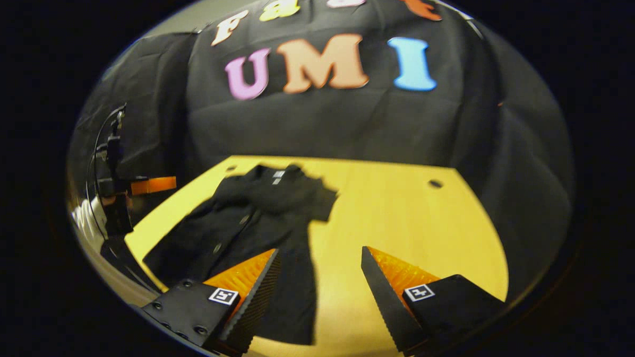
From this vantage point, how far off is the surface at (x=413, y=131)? It's about 0.651m away.
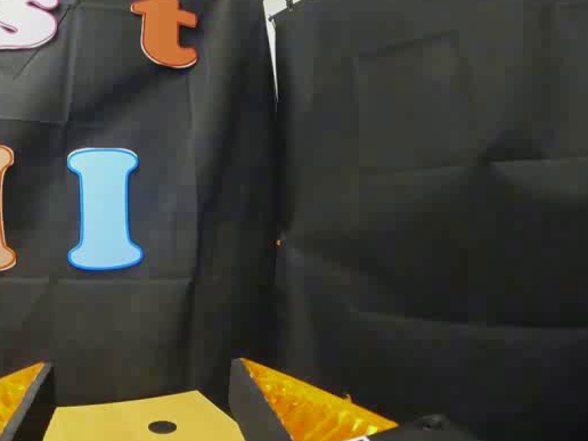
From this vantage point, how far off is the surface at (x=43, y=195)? It's about 0.674m away.
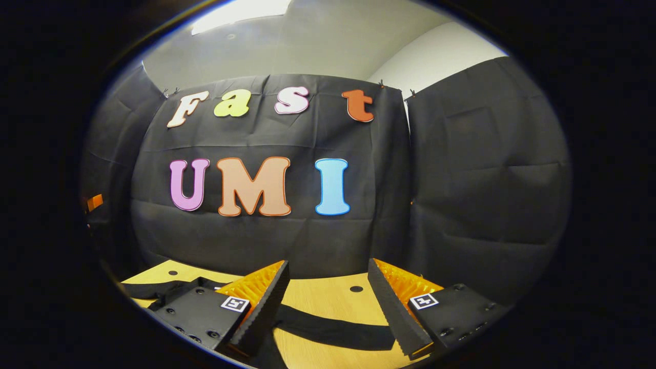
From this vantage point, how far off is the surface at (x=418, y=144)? It's about 0.893m away.
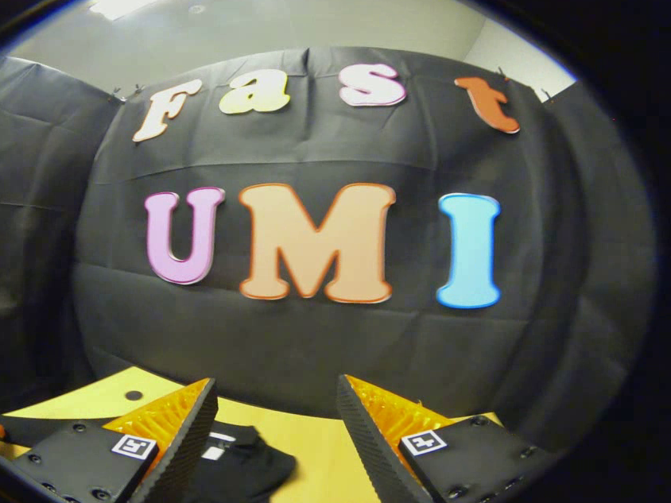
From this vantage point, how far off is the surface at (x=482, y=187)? It's about 0.546m away.
